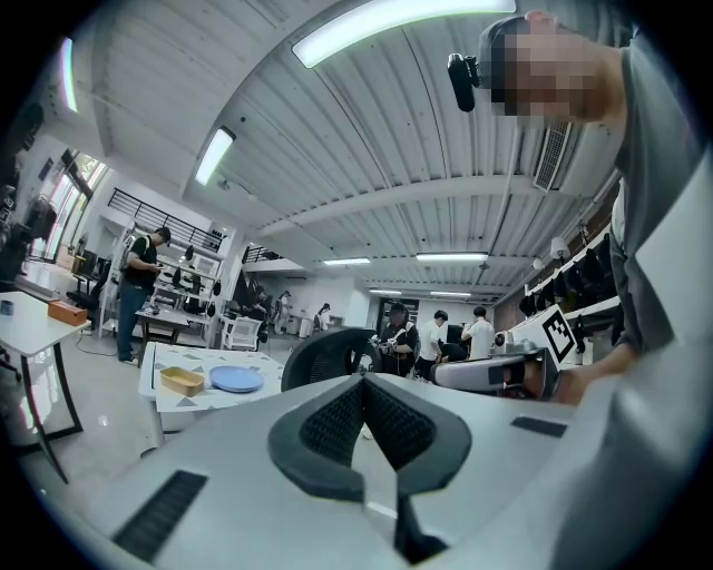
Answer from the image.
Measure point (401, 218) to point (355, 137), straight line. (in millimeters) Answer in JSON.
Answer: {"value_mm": 1454}
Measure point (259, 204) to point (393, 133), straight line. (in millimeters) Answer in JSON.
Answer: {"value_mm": 2681}
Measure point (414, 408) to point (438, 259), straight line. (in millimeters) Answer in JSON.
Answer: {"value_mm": 3125}
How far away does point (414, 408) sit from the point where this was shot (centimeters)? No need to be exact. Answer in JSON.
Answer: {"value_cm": 6}
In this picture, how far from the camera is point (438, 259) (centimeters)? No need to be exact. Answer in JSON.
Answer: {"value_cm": 281}
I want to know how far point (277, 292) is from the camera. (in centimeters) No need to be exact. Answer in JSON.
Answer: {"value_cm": 570}
